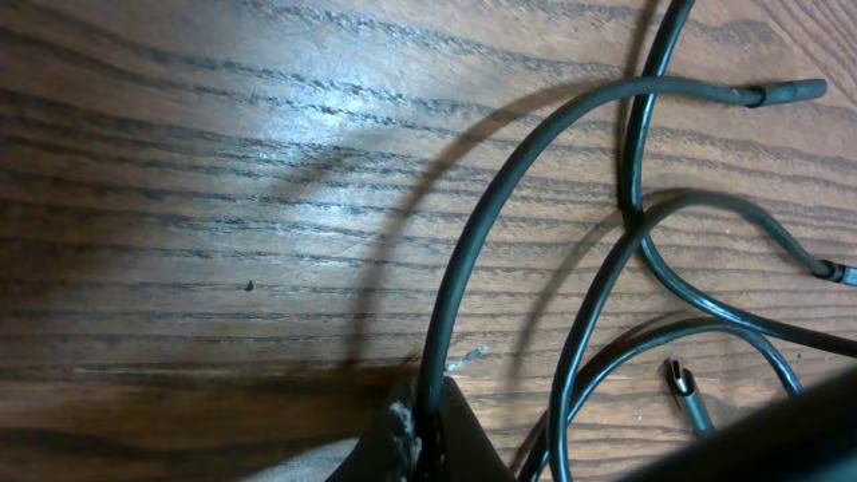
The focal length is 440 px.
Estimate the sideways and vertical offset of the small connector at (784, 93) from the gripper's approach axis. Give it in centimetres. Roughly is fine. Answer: It's 12 cm right and 5 cm up in the gripper's frame.
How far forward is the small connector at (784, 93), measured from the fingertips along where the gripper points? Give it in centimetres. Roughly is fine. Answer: 8 cm ahead.
